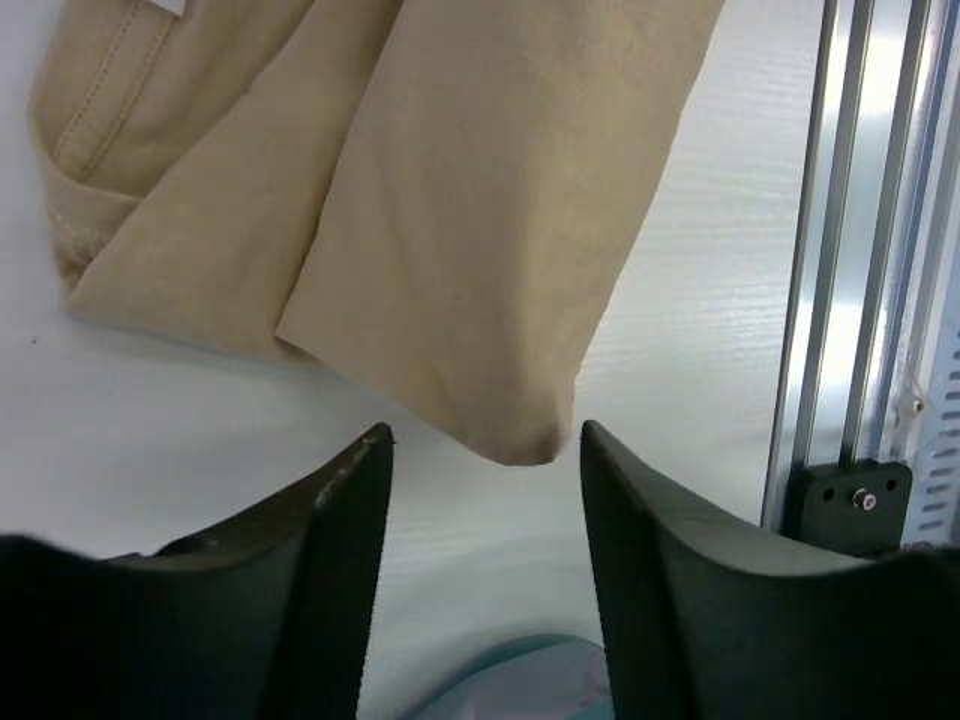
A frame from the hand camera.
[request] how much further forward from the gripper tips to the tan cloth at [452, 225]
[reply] Estimated 3.9 cm.
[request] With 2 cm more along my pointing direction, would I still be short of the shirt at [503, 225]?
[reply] Yes.
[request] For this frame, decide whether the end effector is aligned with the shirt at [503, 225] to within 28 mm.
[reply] No.
